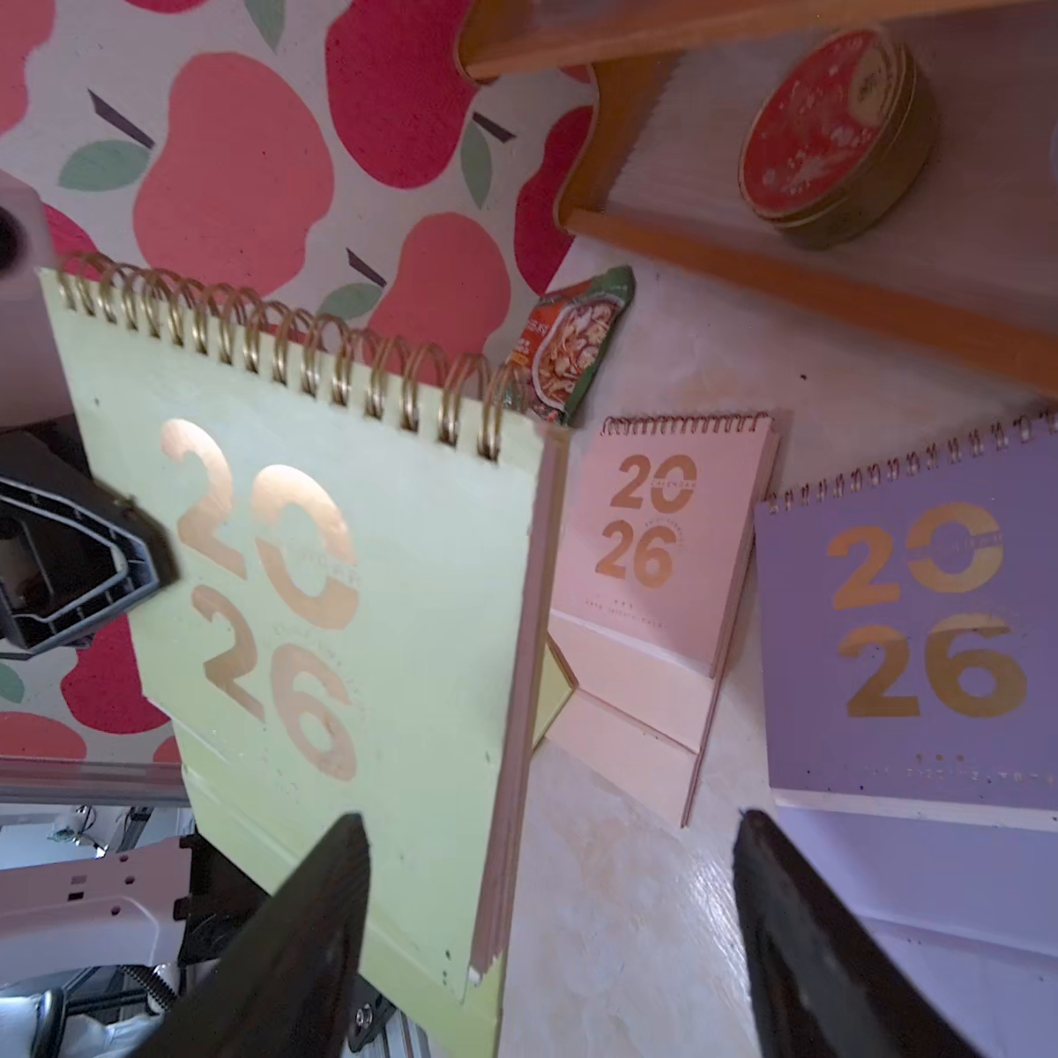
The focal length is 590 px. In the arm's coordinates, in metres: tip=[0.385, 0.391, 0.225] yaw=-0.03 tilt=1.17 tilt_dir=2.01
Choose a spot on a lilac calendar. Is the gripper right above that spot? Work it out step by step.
Lilac calendar: at (984, 685)
Going straight down, the gripper lands at: (959, 857)
Gap right in the picture ≈ 0.024 m
Gap up in the picture ≈ 0.054 m
Picture right, in the arm's axes = (cos(yaw), sin(yaw)) = (cos(-0.03), sin(-0.03)) = (1.000, -0.030)
Picture up, in the arm's axes = (-sin(yaw), cos(yaw)) = (0.030, 1.000)
Move = gap right × picture right + gap up × picture up = 0.024 × (1.000, -0.030) + 0.054 × (0.030, 1.000) = (0.026, 0.053) m
New position = tip + move = (0.385, 0.391) + (0.026, 0.053) = (0.411, 0.444) m
Distance to move = √(0.026² + 0.053²) = 0.059 m
Lined up (within 0.02 m)? 0.059 ≥ 0.02, so no
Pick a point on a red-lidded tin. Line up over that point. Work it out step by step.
Red-lidded tin: at (843, 126)
Going straight down, the gripper lands at: (959, 857)
Gap right in the picture ≈ 0.050 m, after correcting for the viewing angle (in raw pixels, the point is left of the landing spot)
Gap up in the picture ≈ 0.311 m
Picture right, in the arm's axes = (cos(yaw), sin(yaw)) = (cos(-0.03), sin(-0.03)) = (1.000, -0.030)
Picture up, in the arm's axes = (-sin(yaw), cos(yaw)) = (0.030, 1.000)
Move = gap right × picture right + gap up × picture up = 0.050 × (1.000, -0.030) + 0.311 × (0.030, 1.000) = (0.059, 0.309) m
New position = tip + move = (0.385, 0.391) + (0.059, 0.309) = (0.444, 0.700) m
Distance to move = √(0.059² + 0.309²) = 0.315 m
Lined up before moving (within 0.02 m)? 0.315 ≥ 0.02, so no
